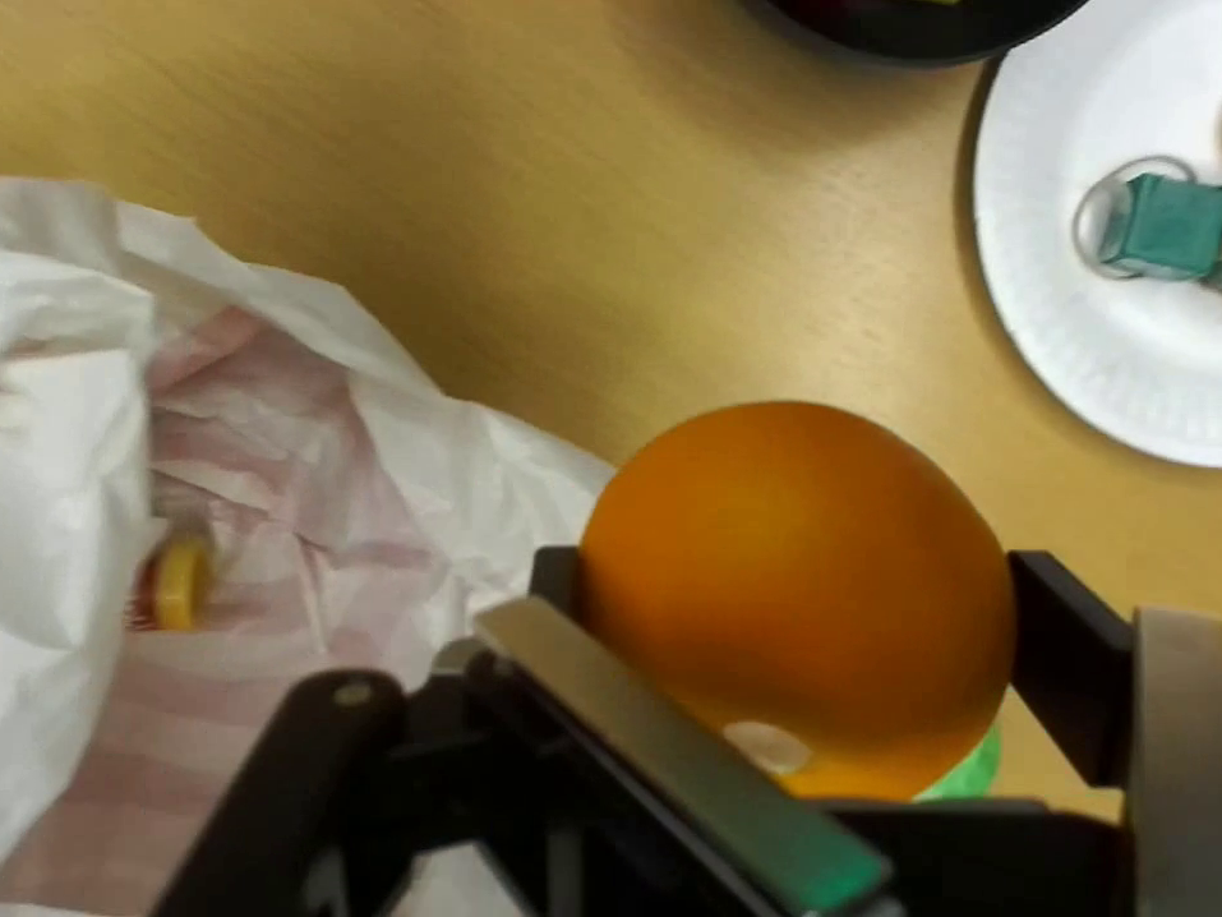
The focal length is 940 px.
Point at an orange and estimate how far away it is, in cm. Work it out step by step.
Pixel: (799, 593)
Edge pixels: (640, 451), (988, 727)
Apparent span = √((988 - 640)² + (727 - 451)²) = 444 px
Actual span ≈ 6.8 cm
Distance from the camera = focal length · actual span / apparent span = 940 · 6.8 / 444 = 14.4 cm
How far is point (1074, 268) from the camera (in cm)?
38.8
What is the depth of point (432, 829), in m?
0.112
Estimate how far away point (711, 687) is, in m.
0.134
